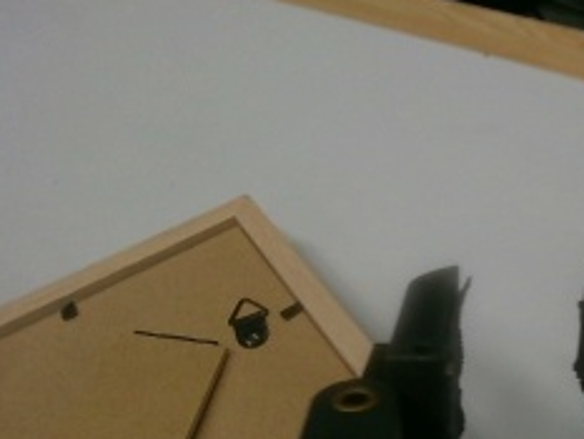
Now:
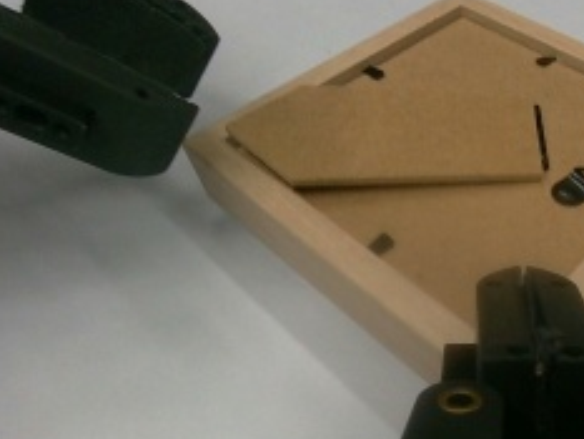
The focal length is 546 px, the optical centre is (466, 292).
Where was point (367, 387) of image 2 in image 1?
out of view
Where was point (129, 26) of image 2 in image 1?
out of view
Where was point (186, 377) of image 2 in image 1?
out of view
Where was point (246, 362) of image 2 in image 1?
out of view
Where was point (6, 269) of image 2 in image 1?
out of view
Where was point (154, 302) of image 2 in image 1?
out of view
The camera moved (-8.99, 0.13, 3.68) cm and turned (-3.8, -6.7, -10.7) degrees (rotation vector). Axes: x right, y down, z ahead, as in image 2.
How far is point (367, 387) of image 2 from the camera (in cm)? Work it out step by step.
Same point in image 1: out of view, so can't triangulate
Depth by eye ≈ 14.3 cm
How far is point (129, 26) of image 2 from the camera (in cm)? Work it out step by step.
Same point in image 1: out of view, so can't triangulate
Depth by eye ≈ 13.6 cm
